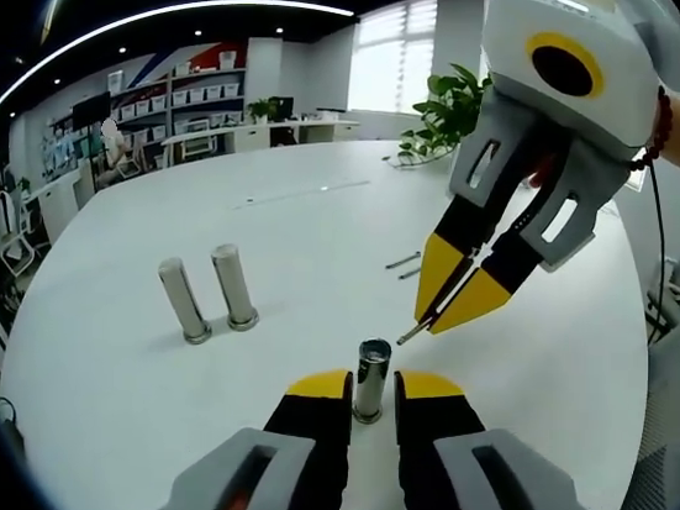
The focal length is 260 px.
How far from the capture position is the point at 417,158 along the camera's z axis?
0.792 metres

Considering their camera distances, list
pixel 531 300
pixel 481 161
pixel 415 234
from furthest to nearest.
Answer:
1. pixel 415 234
2. pixel 531 300
3. pixel 481 161

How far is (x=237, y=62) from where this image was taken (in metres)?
3.687

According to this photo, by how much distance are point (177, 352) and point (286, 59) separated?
18.992ft

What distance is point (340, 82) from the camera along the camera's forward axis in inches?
149.70

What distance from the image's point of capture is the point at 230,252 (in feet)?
0.537

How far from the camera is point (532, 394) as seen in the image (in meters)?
0.127

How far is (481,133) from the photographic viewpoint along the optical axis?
101 millimetres

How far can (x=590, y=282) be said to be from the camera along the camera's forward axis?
235 millimetres

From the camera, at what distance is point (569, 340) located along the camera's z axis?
0.531 ft

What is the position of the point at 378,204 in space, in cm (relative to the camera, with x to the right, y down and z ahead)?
(6.2, -8.4, 42.1)

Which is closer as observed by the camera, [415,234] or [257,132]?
[415,234]

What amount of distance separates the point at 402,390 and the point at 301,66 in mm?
5920

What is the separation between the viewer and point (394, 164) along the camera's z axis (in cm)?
70.8

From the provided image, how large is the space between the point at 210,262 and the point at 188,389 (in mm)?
157

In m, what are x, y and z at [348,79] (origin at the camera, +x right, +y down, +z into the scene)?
(0.062, -2.887, 3.607)

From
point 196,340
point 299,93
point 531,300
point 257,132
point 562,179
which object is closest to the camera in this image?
point 562,179

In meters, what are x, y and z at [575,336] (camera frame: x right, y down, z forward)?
(0.222, 0.080, 0.164)

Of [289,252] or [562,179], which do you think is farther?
[289,252]

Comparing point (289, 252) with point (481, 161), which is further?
point (289, 252)

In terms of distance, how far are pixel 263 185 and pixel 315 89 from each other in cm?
505.0

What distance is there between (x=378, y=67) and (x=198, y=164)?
136.54 inches

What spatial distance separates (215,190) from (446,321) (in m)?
0.512
